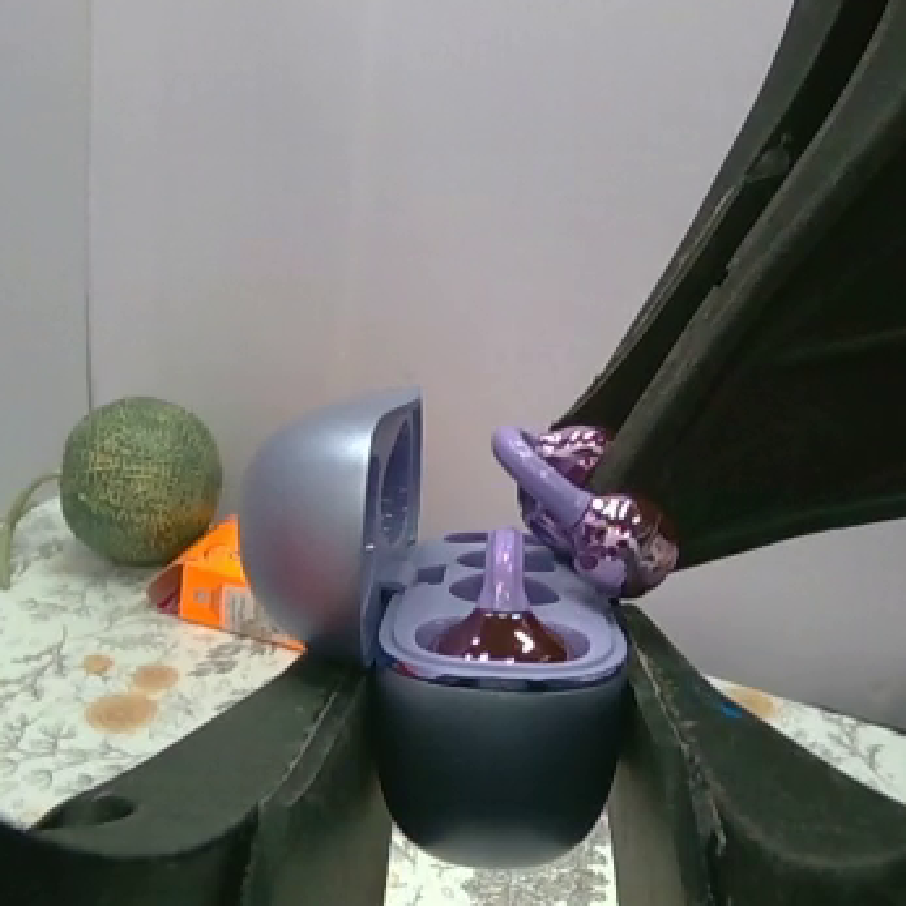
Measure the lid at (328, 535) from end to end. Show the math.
Real size ≈ 2.6 cm
Opposite edges: (324, 653), (333, 408)
Size in pixels = √((333 − 324)² + (653 − 408)²) = 245 px
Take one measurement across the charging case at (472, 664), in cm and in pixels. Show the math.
Real size ≈ 5.3 cm
Opposite edges: (319, 411), (579, 840)
Size in pixels = √((579 − 319)² + (840 − 411)²) = 502 px
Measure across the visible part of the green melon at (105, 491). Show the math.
Real size ≈ 11.0 cm
Opposite edges: (94, 411), (116, 563)
Size in pixels = √((116 − 94)² + (563 − 411)²) = 154 px
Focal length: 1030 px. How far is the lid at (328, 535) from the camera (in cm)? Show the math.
Distance from the camera = focal length × real size / size in pixels = 1030 × 2.6 / 245 = 10.9 cm
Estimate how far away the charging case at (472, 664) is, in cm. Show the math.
Distance from the camera = focal length × real size / size in pixels = 1030 × 5.3 / 502 = 10.9 cm
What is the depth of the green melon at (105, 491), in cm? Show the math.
Distance from the camera = focal length × real size / size in pixels = 1030 × 11.0 / 154 = 73.6 cm
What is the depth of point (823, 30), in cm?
13.5
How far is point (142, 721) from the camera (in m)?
0.598
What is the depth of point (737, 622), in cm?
78.2
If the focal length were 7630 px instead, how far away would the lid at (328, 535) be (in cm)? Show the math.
Distance from the camera = focal length × real size / size in pixels = 7630 × 2.6 / 245 = 81.0 cm
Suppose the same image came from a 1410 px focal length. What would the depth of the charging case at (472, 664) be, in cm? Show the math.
Distance from the camera = focal length × real size / size in pixels = 1410 × 5.3 / 502 = 14.9 cm
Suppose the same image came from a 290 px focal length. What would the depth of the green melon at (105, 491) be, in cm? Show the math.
Distance from the camera = focal length × real size / size in pixels = 290 × 11.0 / 154 = 20.7 cm
